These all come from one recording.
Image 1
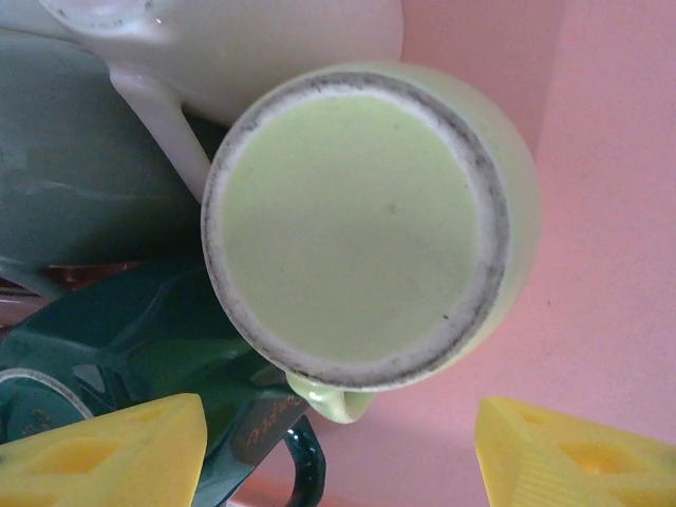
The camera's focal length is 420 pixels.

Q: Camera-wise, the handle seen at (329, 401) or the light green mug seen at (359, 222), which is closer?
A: the light green mug
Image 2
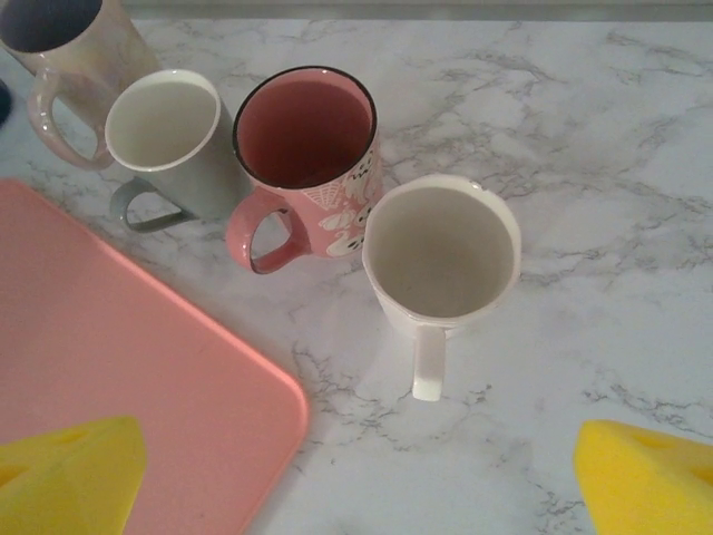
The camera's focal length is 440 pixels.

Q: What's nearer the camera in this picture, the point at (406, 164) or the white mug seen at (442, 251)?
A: the white mug seen at (442, 251)
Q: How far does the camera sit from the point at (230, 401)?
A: about 12.7 inches
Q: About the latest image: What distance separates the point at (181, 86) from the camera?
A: about 12.1 inches
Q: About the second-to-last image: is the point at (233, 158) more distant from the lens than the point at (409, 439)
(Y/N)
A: N
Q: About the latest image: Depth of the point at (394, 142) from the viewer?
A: about 15.1 inches
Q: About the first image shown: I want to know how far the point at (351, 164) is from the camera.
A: about 2.8 inches
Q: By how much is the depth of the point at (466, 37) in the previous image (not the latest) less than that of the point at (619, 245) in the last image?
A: 7.1 inches
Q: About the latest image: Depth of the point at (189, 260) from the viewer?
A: about 14.5 inches
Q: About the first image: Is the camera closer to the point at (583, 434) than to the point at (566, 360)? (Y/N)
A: Y
